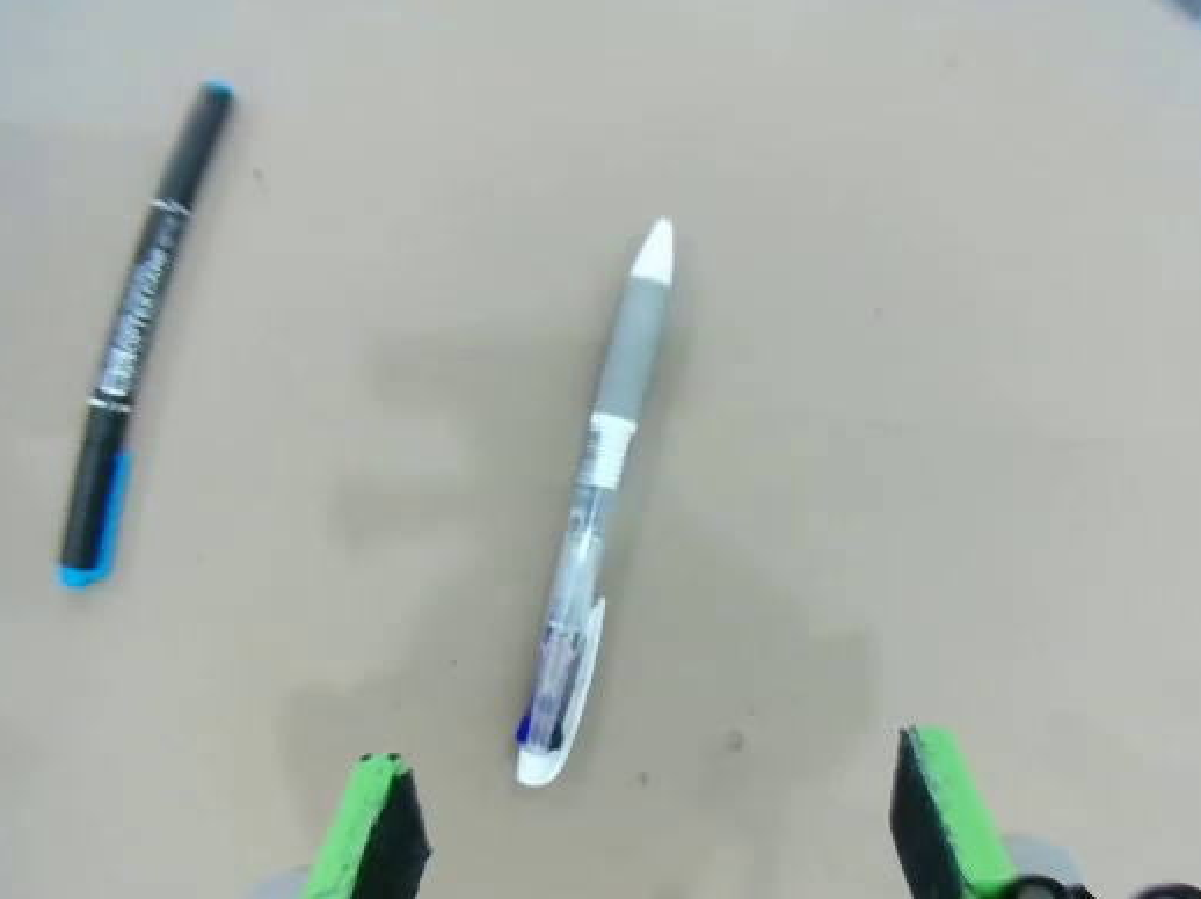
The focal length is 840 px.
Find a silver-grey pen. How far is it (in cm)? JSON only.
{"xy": [578, 617], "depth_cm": 20.5}
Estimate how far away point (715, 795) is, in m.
0.22
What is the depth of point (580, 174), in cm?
19.7
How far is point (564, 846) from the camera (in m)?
0.22
